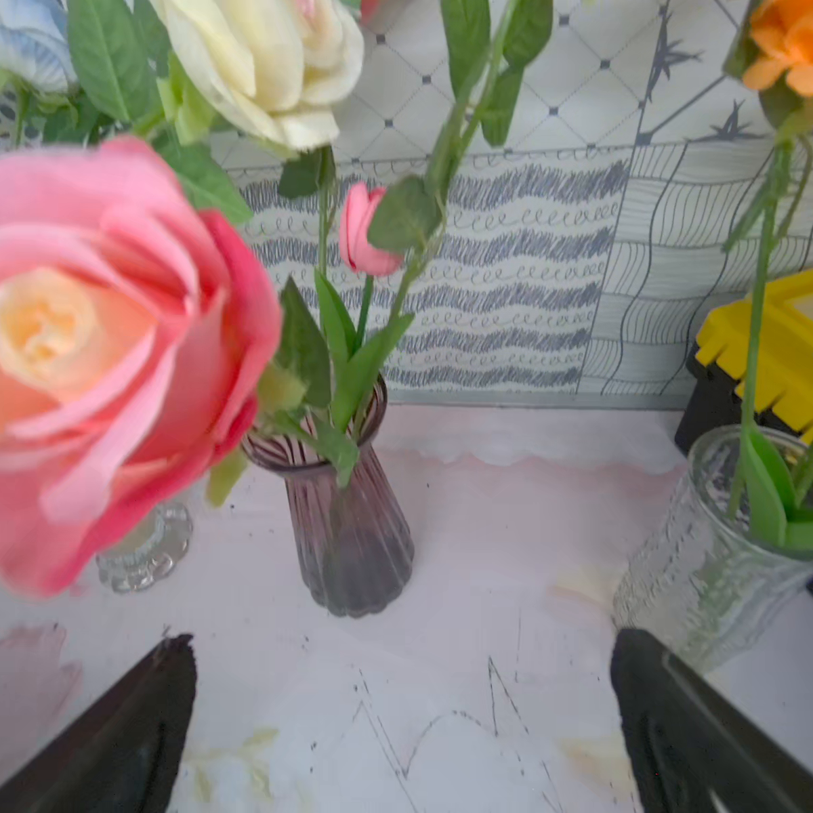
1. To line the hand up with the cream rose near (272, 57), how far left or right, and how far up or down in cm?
left: 4.4 cm, up: 11.4 cm
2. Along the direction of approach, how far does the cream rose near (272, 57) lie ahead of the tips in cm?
about 11.9 cm
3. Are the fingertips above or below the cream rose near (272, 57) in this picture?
below
